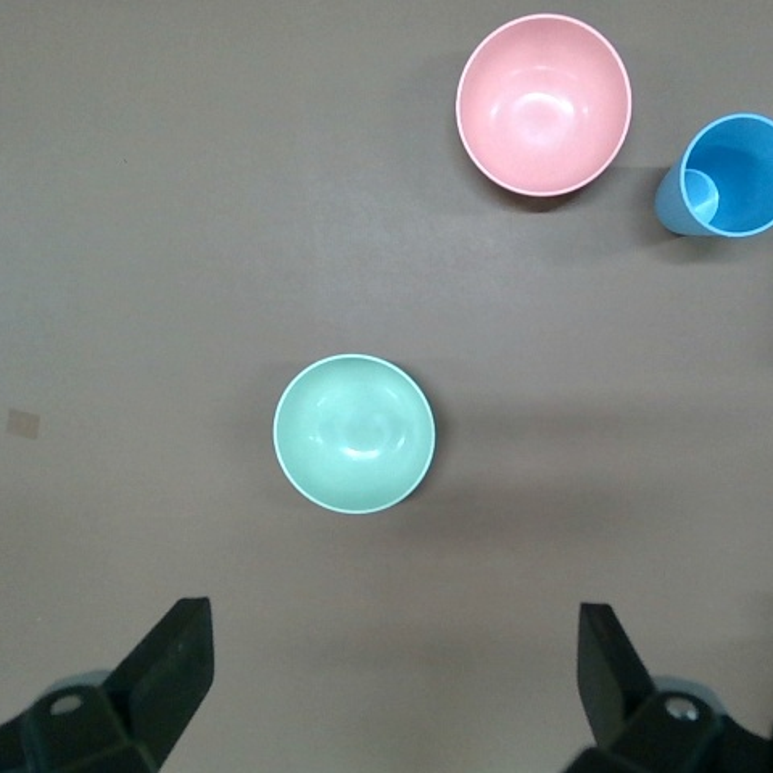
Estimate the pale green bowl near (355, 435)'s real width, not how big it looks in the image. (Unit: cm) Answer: 13.7
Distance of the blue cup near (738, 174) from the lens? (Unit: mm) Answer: 491
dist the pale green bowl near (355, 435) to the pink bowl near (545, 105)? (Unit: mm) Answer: 326
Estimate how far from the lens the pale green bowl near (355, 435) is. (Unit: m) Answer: 0.565
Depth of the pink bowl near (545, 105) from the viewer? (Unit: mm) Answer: 514
